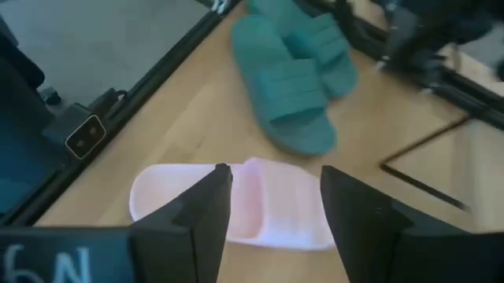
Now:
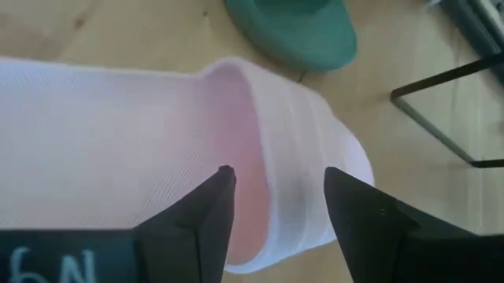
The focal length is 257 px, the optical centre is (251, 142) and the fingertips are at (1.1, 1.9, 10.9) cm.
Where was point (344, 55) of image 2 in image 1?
[327, 145]
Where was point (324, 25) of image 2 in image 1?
[313, 131]
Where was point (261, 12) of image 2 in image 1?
[276, 131]
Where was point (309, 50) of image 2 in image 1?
[305, 146]
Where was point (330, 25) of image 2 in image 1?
[317, 130]
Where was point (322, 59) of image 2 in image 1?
[313, 149]
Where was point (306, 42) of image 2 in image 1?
[303, 142]
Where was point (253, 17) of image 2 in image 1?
[271, 134]
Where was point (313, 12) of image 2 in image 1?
[307, 124]
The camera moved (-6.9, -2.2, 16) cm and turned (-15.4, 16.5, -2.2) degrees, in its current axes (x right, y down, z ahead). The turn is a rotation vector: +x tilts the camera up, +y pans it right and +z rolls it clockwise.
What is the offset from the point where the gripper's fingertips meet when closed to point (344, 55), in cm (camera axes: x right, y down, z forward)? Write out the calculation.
Match in image 1: (327, 145)
Lens distortion: small
Corrected for the turn = (327, 145) rotated by (15.4, -16.5, 2.2) degrees = (253, 77)
Disparity in x = 253 - 344 = -91 px
Pixels from centre = 253 - 251 = 2 px
Depth = (focal length * move right - pixels from centre * move ahead) / disparity = (257 * (-6.9) - 2 * 16) / (-91) = (-1773.3 - 32) / (-91) = -1805.3 / (-91) = 19.8 cm
Right of the camera = (x - centre x) * depth / focal length = (344 - 251) * 19.8 / 257 = 7.2 cm
Down from the camera = (y - centre y) * depth / focal length = (55 - 142) * 19.8 / 257 = -6.7 cm
From the fingertips = (right, down, depth) - fingertips = (7.2, -6.7, 19.8) - (1.1, 1.9, 10.9) = (6.1, -8.6, 8.9) cm
Would closing now pinch that exact spot? no
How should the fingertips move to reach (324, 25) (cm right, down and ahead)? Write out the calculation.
Match in image 1: (313, 131)
Lens distortion: small
Corrected for the turn = (313, 131) rotated by (15.4, -16.5, 2.2) degrees = (240, 61)
Disparity in x = 240 - 324 = -84 px
Pixels from centre = 240 - 251 = -11 px
Depth = (focal length * move right - pixels from centre * move ahead) / disparity = (257 * (-6.9) - (-11) * 16) / (-84) = (-1773.3 - (-176)) / (-84) = -1597.3 / (-84) = 19.0 cm
Right of the camera = (x - centre x) * depth / focal length = (324 - 251) * 19.0 / 257 = 5.4 cm
Down from the camera = (y - centre y) * depth / focal length = (25 - 142) * 19.0 / 257 = -8.6 cm
From the fingertips = (right, down, depth) - fingertips = (5.4, -8.6, 19.0) - (1.1, 1.9, 10.9) = (4.3, -10.5, 8.1) cm
Would closing now pinch that exact spot? no
